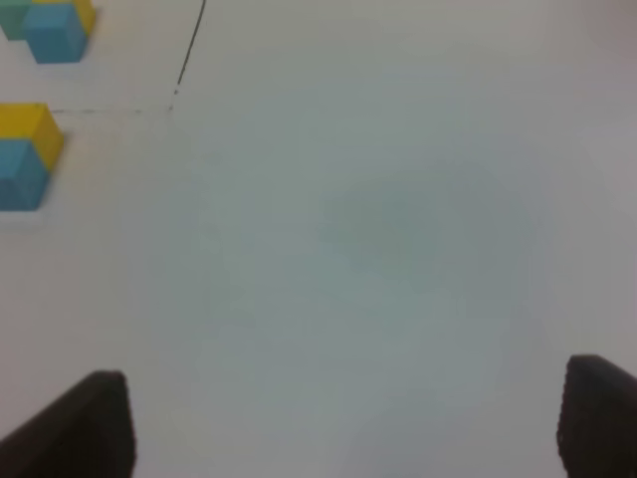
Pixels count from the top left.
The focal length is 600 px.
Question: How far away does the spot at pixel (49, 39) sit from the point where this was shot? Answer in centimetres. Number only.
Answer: 46.6

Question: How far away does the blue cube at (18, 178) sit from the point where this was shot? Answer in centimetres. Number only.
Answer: 37.4

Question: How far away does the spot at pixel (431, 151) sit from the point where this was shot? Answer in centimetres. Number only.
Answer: 40.8

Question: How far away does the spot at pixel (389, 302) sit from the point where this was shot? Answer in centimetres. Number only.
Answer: 33.6

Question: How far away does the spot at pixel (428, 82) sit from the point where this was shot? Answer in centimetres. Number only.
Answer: 45.4

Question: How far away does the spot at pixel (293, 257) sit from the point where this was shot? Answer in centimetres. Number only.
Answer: 35.7

